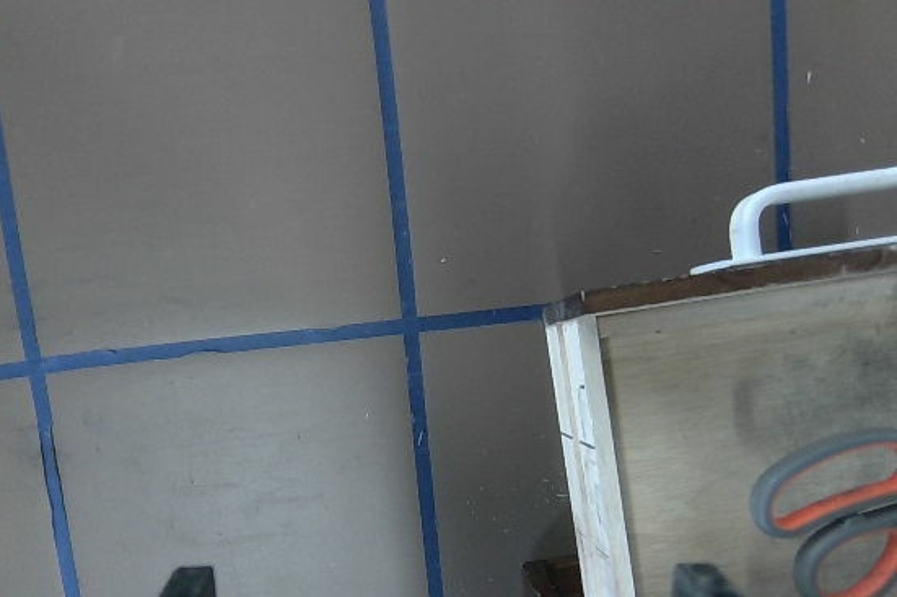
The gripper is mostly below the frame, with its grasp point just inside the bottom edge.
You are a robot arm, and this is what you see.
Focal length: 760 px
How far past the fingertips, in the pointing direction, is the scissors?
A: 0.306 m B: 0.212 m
B
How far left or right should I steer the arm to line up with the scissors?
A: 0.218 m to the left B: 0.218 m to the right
B
